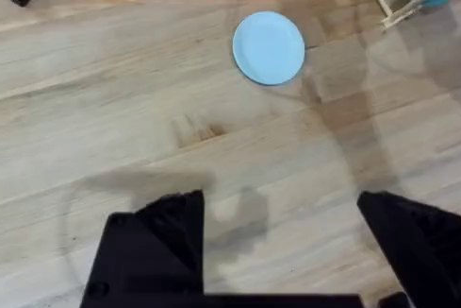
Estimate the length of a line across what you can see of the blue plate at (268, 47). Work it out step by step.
Real size ~ 11.5 cm
Edges: (232, 48), (304, 48)
Size in the image = 304 - 232 = 72 px
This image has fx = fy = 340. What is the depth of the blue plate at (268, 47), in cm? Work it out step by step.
Depth = focal length * real size / size in the image = 340 * 11.5 / 72 = 54.3 cm
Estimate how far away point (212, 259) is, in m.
0.498
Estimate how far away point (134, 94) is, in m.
0.498
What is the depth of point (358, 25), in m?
0.562
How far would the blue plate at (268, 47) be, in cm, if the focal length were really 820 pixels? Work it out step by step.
Depth = focal length * real size / size in the image = 820 * 11.5 / 72 = 131.0 cm
